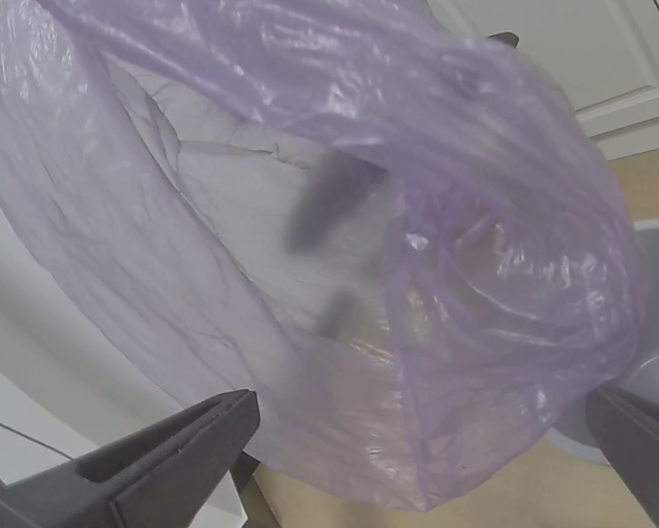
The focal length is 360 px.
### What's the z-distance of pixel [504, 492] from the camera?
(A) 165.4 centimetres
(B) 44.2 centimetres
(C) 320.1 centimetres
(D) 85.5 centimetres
B

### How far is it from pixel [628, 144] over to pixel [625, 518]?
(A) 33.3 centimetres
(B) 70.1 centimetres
B

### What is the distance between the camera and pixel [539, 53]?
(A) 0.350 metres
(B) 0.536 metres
B

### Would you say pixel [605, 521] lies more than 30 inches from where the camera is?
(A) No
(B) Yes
A

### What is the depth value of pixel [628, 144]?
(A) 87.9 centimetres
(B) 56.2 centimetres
B

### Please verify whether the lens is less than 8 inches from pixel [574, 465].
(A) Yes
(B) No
B

